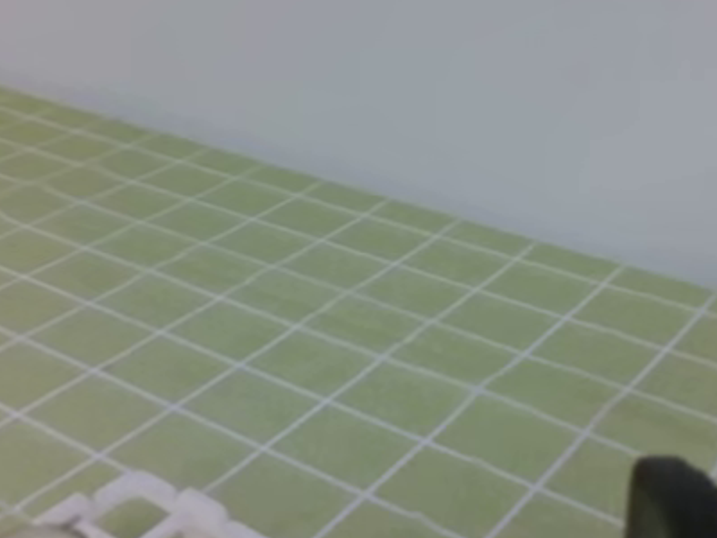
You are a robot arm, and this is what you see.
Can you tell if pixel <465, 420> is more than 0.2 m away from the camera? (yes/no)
yes
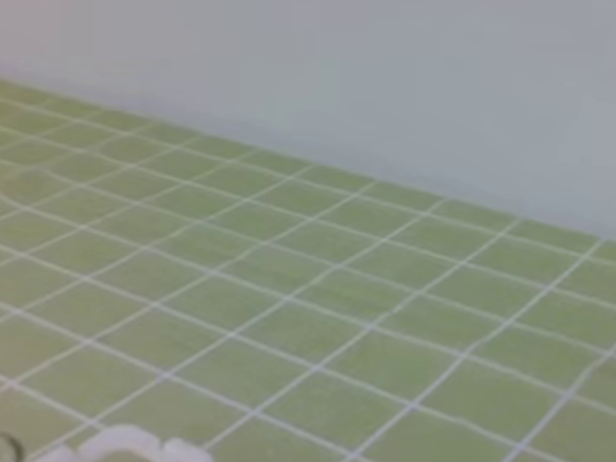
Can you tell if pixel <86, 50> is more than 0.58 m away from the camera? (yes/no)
yes
